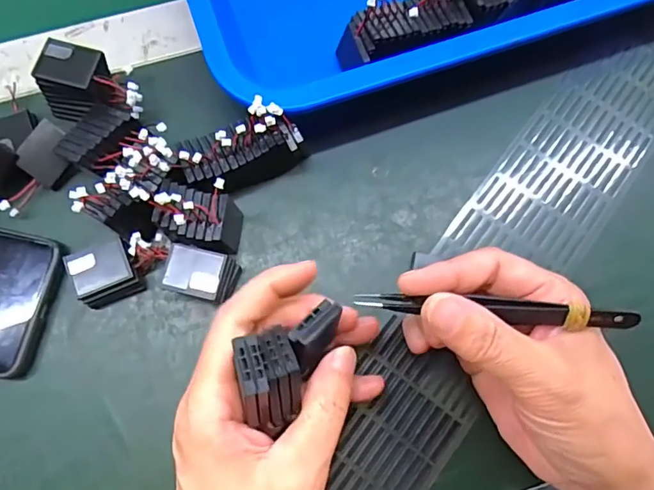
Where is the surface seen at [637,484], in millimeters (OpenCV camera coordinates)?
(127, 98, 206)

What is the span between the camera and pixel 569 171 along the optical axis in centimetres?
30.2

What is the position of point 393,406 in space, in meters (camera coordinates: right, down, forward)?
(0.036, 0.087, 0.270)

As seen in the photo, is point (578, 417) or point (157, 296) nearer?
point (578, 417)

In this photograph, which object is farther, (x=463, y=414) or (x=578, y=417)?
(x=463, y=414)

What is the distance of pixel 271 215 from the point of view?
29.5cm

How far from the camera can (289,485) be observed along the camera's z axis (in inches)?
7.78

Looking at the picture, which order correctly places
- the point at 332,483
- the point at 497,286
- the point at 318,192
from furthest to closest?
the point at 318,192 → the point at 332,483 → the point at 497,286

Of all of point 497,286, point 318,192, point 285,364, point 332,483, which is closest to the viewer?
point 285,364

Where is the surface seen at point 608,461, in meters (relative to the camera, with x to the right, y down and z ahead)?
(0.113, 0.087, 0.201)

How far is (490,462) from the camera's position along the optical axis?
0.867 feet

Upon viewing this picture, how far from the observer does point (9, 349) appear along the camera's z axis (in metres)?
0.264

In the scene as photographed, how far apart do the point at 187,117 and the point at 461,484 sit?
0.265 m

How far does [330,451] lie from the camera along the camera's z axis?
0.205 metres

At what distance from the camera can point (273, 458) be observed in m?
0.203

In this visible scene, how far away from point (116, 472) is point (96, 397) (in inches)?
1.56

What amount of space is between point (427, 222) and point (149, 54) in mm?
203

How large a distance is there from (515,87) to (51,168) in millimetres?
283

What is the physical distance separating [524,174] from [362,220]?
10.2 centimetres

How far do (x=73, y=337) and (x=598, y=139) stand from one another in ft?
1.072

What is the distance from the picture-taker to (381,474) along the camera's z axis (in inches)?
10.34

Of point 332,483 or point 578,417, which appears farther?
point 332,483

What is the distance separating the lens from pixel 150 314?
280 mm
